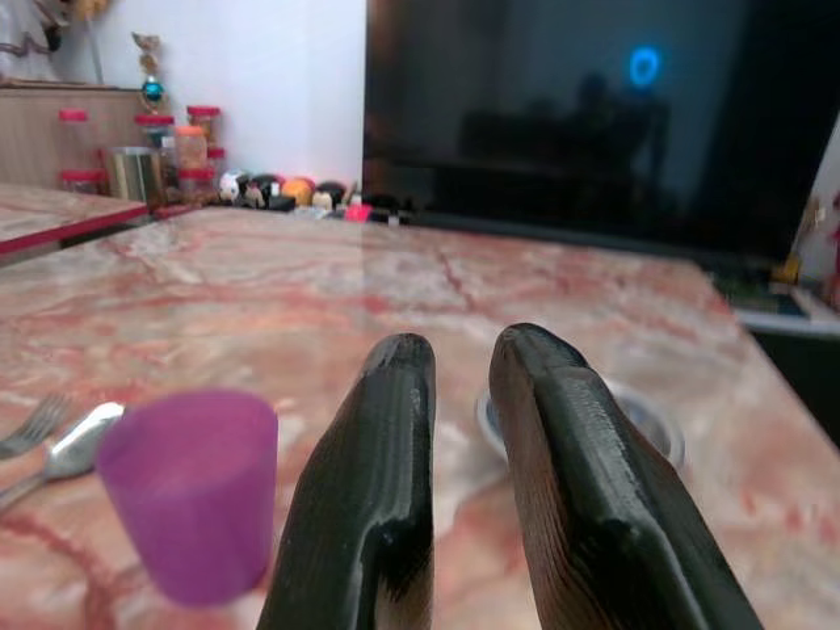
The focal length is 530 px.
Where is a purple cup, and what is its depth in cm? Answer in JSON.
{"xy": [192, 491], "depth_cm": 21.1}
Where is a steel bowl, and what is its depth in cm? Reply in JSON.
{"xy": [650, 419], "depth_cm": 35.1}
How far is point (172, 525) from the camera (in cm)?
21.5
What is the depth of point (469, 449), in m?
0.367
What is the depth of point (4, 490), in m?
0.311
